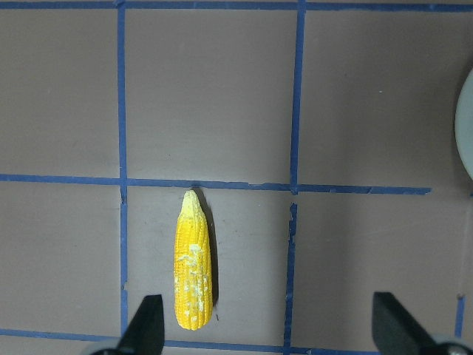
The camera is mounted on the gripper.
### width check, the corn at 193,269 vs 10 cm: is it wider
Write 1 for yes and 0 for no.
0

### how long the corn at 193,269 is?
188 mm.

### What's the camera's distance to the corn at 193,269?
456 mm.

